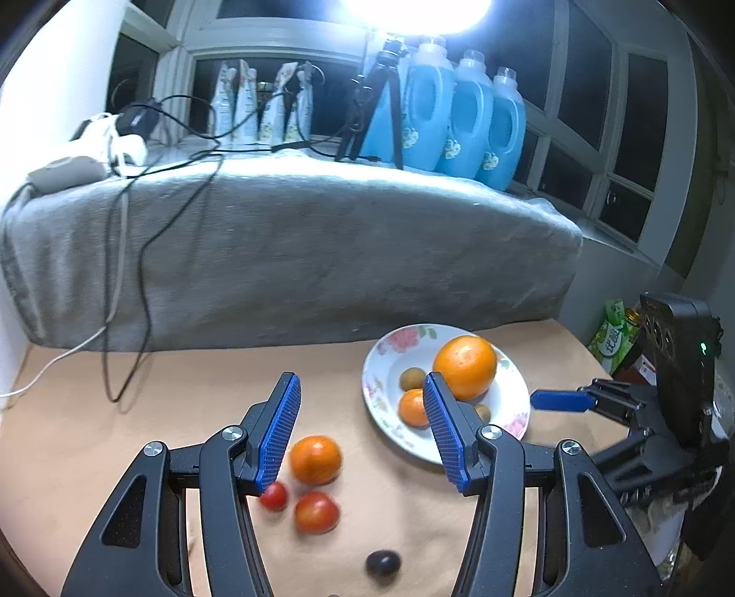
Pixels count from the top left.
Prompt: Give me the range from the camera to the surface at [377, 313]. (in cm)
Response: 32.1 cm.

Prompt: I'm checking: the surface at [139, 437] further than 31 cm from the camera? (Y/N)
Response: N.

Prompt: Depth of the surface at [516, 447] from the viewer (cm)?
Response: 6.7 cm.

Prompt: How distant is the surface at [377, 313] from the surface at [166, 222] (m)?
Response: 0.239 m.

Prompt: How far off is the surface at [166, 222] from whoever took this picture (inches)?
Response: 7.6 in.

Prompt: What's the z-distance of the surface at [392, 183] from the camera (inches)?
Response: 9.5 in.

